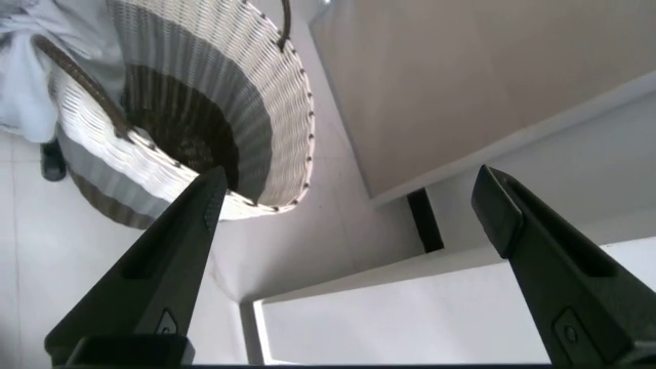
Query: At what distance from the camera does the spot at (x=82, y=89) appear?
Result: It's roughly 38.5 centimetres from the lens.
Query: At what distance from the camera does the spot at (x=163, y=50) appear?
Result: It's roughly 70.3 centimetres from the lens.
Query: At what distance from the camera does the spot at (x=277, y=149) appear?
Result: It's roughly 65.7 centimetres from the lens.
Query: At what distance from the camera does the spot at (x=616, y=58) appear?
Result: It's roughly 76.1 centimetres from the lens.
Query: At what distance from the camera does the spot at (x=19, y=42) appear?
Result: It's roughly 36.2 centimetres from the lens.
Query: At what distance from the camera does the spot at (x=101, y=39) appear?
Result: It's roughly 42.2 centimetres from the lens.
